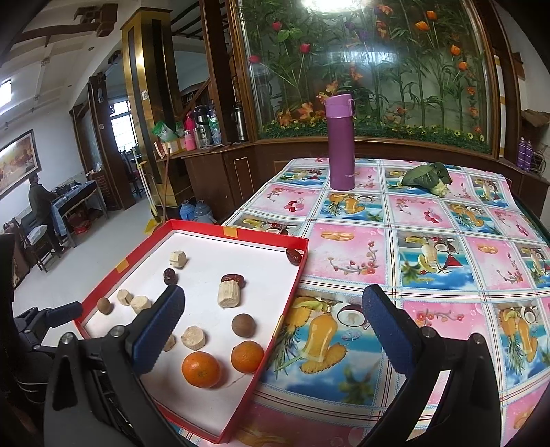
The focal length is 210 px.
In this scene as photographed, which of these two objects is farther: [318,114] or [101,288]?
[318,114]

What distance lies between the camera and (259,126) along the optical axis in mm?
1444

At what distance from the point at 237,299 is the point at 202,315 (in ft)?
0.153

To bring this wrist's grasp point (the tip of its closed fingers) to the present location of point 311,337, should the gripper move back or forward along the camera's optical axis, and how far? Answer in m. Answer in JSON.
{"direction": "forward", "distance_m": 0.062}

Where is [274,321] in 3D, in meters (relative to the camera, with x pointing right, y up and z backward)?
(0.002, -0.100, -0.210)

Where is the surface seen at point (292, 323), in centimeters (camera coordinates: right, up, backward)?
(2.1, -10.3, -21.0)

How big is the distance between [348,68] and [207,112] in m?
1.202

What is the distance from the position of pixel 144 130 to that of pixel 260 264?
7.197 ft

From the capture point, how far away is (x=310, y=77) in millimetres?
1118

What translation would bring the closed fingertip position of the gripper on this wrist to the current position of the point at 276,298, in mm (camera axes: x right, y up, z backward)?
(4, -47, -107)

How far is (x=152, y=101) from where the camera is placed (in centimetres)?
153.0

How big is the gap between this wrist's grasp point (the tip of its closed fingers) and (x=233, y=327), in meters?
0.097

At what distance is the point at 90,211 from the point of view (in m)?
2.892

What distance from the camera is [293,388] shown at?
14.5 centimetres

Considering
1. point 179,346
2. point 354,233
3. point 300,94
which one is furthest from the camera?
point 300,94

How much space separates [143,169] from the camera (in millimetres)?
1970

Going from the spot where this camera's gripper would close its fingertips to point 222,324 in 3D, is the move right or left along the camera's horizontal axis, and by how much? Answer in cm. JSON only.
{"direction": "left", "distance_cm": 5.6}

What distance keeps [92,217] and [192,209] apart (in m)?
2.903

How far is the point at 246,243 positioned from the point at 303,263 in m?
0.107

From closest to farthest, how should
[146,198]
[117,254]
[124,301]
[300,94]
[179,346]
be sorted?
[179,346] < [124,301] < [300,94] < [117,254] < [146,198]

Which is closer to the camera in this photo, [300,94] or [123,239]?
[300,94]

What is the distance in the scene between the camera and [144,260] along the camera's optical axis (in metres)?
0.311

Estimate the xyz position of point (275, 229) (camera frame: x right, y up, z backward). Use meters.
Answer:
(0.005, -0.004, -0.376)

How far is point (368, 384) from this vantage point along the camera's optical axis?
13.3 centimetres

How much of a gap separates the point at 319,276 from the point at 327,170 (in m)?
0.414

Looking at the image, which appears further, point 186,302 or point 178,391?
point 186,302

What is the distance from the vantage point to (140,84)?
1.424 metres
